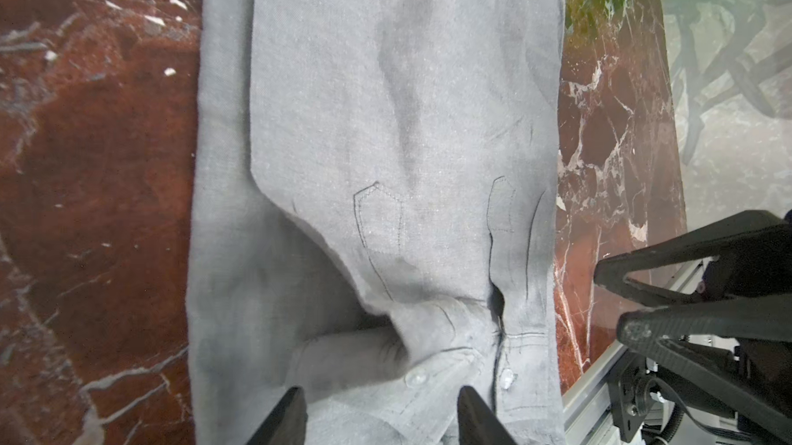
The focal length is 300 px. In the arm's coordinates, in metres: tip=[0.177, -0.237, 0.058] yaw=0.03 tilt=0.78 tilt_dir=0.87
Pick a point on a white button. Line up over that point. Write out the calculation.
White button: at (508, 376)
Going straight down, the gripper lands at: (346, 383)
Gap right in the image: about 0.121 m
Gap up in the image: about -0.025 m, after correcting for the viewing angle (in raw pixels, the point is above the landing spot)
Image right, in the arm's axes = (cos(yaw), sin(yaw)) = (cos(0.03), sin(0.03)) = (1.000, 0.030)
Image up, in the arm's axes = (-sin(yaw), cos(yaw)) = (-0.030, 1.000)
Move = gap right * image right + gap up * image up = 0.121 * (1.000, 0.030) + (-0.025) * (-0.030, 1.000) = (0.122, -0.021) m
Goal = tip + move = (0.177, -0.237) + (0.122, -0.021) = (0.299, -0.258) m
Distance to move = sqrt(0.122^2 + (-0.021)^2) = 0.124 m
Already lined up (within 0.02 m)? 0.124 >= 0.02, so no
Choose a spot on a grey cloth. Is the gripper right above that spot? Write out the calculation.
Grey cloth: at (376, 186)
Going straight down, the gripper lands at: (346, 383)
Gap right in the image: about 0.025 m
Gap up in the image: about 0.078 m
Image right, in the arm's axes = (cos(yaw), sin(yaw)) = (cos(0.03), sin(0.03)) = (1.000, 0.030)
Image up, in the arm's axes = (-sin(yaw), cos(yaw)) = (-0.030, 1.000)
Move = gap right * image right + gap up * image up = 0.025 * (1.000, 0.030) + 0.078 * (-0.030, 1.000) = (0.023, 0.079) m
Goal = tip + move = (0.177, -0.237) + (0.023, 0.079) = (0.200, -0.158) m
Distance to move = sqrt(0.023^2 + 0.079^2) = 0.082 m
Lined up (within 0.02 m)? 0.082 >= 0.02, so no
